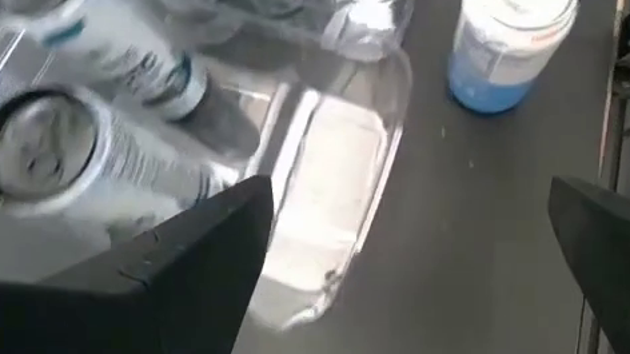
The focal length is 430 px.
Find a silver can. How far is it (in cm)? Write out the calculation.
Position in the image: (68, 164)
Edges: (64, 218), (125, 117)
Span in pixels = √((125 − 64)² + (218 − 117)²) = 118 px
Physical span ≈ 5.3 cm
Distance from the camera = focal length × physical span / span in pixels = 430 × 5.3 / 118 = 19.3 cm
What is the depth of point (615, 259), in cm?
8.1
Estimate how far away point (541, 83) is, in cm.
35.7
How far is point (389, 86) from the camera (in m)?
0.362
